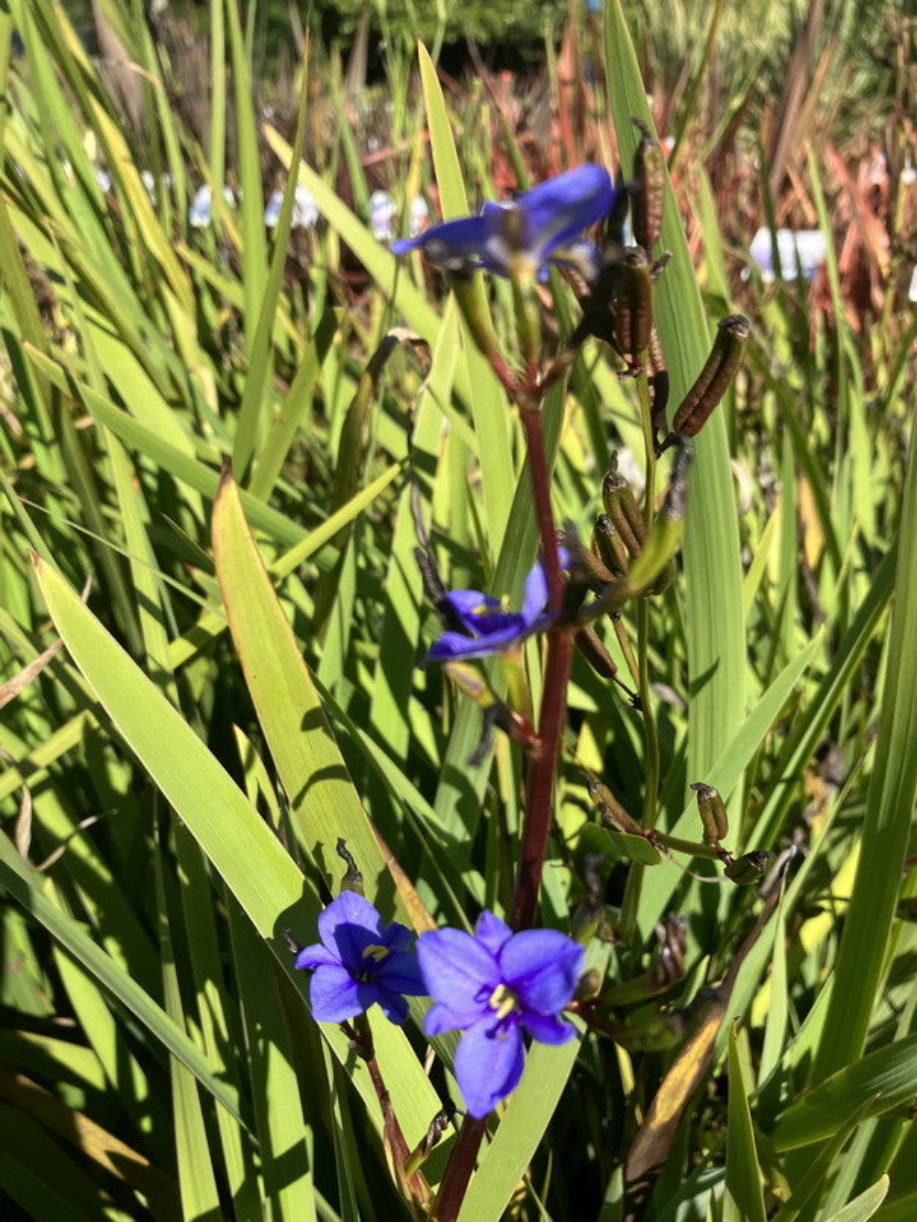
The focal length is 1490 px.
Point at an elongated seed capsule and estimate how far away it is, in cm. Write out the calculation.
Location: (711, 378)
Opposite edges: (664, 449), (744, 316)
Size in pixels = √((744 - 664)² + (449 - 316)²) = 155 px
Actual size ≈ 2.3 cm
Distance from the camera = focal length × actual size / size in pixels = 1490 × 2.3 / 155 = 22.1 cm
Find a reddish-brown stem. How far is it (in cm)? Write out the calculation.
Location: (543, 786)
Opposite edges: (522, 928), (561, 631)
Size in pixels = √((561 - 522)² + (928 - 631)²) = 300 px
Actual size ≈ 3.8 cm
Distance from the camera = focal length × actual size / size in pixels = 1490 × 3.8 / 300 = 18.9 cm
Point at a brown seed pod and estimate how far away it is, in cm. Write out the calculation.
Location: (647, 188)
Opposite edges: (644, 123), (647, 250)
Size in pixels = √((647 - 644)² + (250 - 123)²) = 127 px
Actual size ≈ 1.8 cm
Distance from the camera = focal length × actual size / size in pixels = 1490 × 1.8 / 127 = 21.1 cm
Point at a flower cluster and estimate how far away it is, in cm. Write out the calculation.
Location: (456, 986)
Opposite edges: (308, 946), (575, 1031)
Size in pixels = √((575 - 308)² + (1031 - 946)²) = 280 px
Actual size ≈ 3.5 cm
Distance from the camera = focal length × actual size / size in pixels = 1490 × 3.5 / 280 = 18.6 cm
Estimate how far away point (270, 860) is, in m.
0.239
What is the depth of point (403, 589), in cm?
34.5
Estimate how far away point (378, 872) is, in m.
0.248
